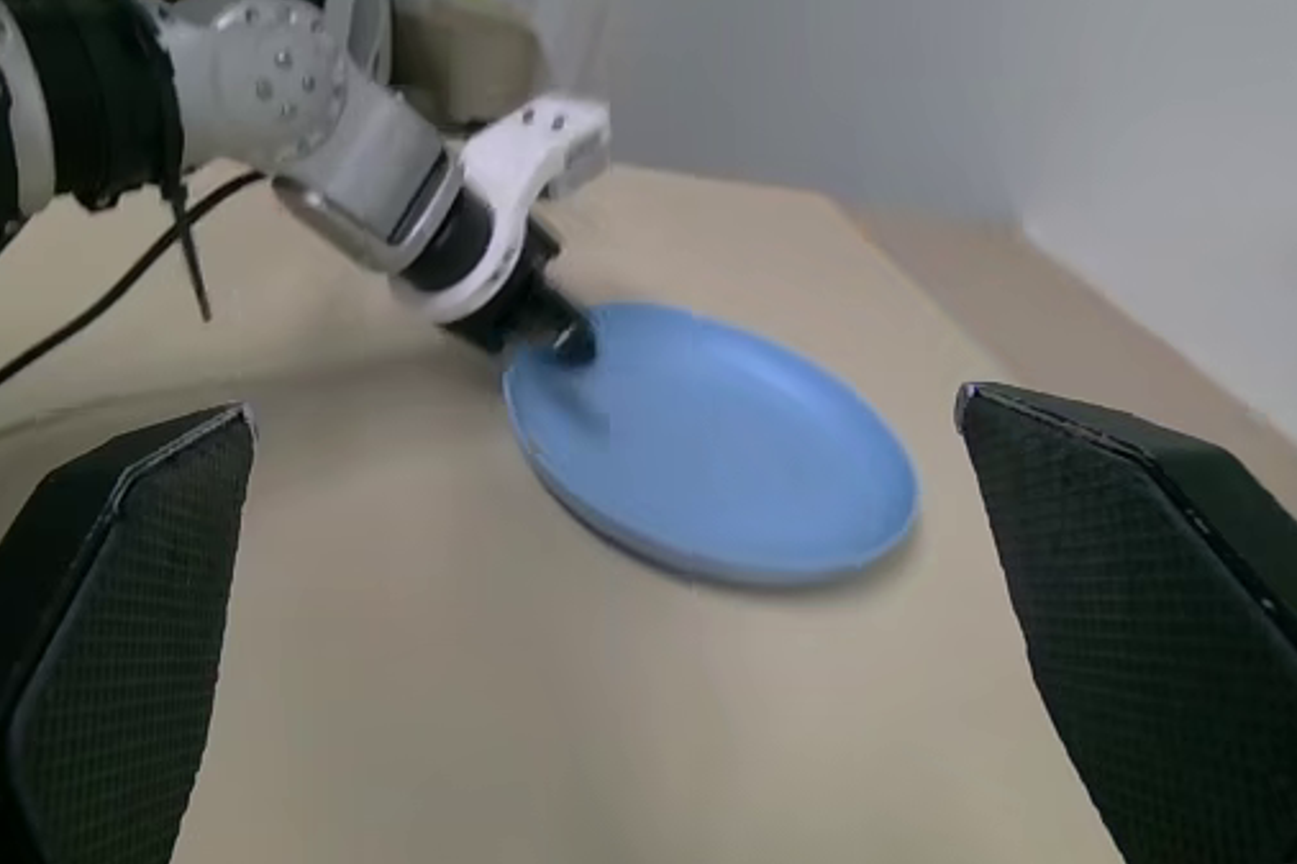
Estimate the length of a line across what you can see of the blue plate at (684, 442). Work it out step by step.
True size ≈ 18.5 cm
Edge pixels: (506, 375), (911, 527)
Apparent size = √((911 − 506)² + (527 − 375)²) = 433 px
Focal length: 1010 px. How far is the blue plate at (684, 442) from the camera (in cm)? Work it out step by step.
Distance = focal length × true size ÷ apparent size = 1010 × 18.5 ÷ 433 = 43.2 cm
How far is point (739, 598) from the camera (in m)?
0.39
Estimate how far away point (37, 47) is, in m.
0.29
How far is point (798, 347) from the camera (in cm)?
58.3
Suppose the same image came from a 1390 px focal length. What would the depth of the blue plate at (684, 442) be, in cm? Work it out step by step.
Distance = focal length × true size ÷ apparent size = 1390 × 18.5 ÷ 433 = 59.4 cm
